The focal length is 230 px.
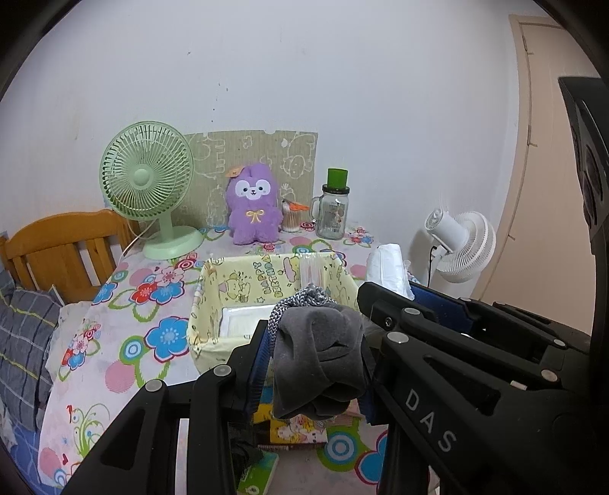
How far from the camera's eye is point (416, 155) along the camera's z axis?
703mm

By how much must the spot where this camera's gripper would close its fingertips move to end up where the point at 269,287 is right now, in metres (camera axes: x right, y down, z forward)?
(-0.057, -0.003, 0.219)

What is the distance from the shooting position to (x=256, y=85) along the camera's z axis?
48.7 centimetres

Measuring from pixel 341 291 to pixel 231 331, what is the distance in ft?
0.550

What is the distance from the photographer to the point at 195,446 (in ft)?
0.128

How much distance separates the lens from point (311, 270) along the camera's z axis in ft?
1.159

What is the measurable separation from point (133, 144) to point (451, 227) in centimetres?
90.8

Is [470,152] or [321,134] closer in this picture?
[321,134]

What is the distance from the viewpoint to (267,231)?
574mm

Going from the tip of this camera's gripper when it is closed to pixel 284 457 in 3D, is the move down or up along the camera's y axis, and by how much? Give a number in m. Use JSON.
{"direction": "down", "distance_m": 0.161}

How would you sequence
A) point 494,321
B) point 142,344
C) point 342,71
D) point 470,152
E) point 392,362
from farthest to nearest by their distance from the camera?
point 470,152 > point 342,71 > point 142,344 > point 494,321 > point 392,362

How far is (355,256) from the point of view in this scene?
1.833ft

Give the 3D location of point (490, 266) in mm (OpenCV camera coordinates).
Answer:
(1026, 3, 1014)

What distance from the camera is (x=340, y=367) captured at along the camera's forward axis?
2.88 inches

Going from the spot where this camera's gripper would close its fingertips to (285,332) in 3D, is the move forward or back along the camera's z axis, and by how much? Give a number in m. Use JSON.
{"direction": "back", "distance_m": 0.048}

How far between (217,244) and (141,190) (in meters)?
0.248

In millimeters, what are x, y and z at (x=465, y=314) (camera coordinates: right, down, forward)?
(78, 24, 95)

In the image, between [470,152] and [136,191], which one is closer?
[136,191]

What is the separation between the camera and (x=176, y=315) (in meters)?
0.345

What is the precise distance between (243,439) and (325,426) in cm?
10.1

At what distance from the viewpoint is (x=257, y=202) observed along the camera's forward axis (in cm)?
55.5

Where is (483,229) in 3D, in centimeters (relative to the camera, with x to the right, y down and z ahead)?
(60.6, -12.8, 63.3)

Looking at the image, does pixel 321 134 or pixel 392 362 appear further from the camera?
pixel 321 134

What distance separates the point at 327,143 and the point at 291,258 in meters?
0.462

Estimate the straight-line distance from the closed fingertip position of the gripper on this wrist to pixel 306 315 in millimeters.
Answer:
56

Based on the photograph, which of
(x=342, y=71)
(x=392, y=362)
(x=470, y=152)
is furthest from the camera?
(x=470, y=152)

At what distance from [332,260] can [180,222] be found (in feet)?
1.722
